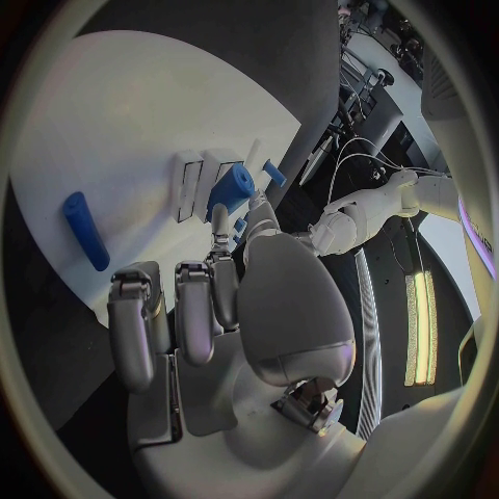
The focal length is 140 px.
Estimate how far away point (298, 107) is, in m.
0.190
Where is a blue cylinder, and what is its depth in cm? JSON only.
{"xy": [236, 186], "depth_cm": 12.7}
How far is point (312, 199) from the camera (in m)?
2.280
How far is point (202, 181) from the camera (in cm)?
12.1
